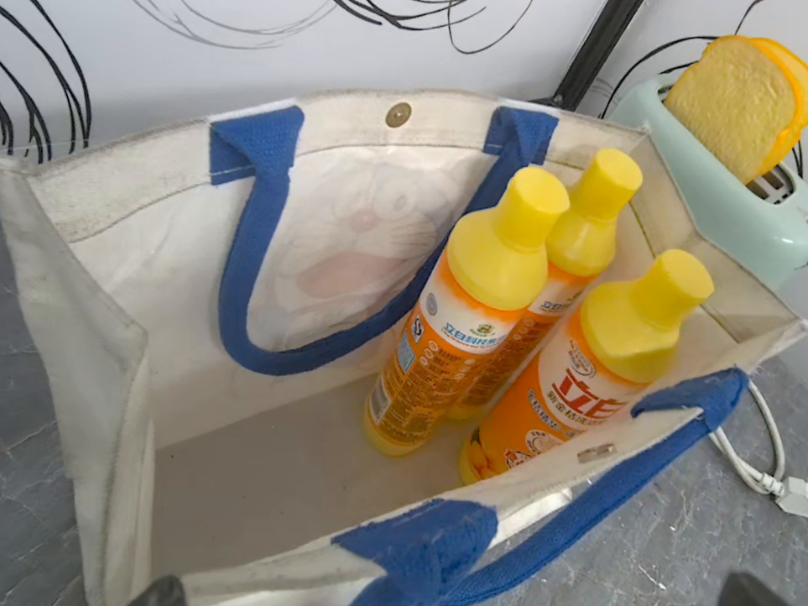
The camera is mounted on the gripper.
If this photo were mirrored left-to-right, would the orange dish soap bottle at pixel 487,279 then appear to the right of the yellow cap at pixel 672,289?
yes
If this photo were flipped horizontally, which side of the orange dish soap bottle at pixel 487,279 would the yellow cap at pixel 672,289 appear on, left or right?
left
